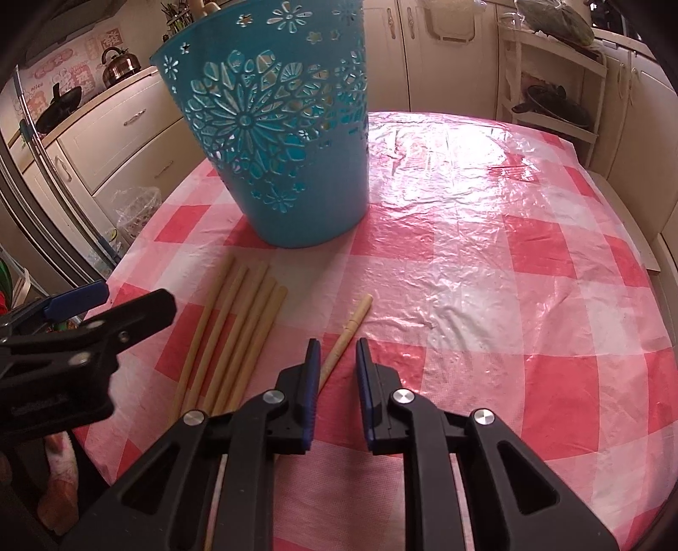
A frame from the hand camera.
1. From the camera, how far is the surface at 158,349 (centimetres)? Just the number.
14.9
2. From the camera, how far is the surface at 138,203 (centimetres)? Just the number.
79.5
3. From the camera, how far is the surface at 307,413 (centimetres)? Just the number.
7.4
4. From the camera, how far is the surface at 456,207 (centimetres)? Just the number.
18.1
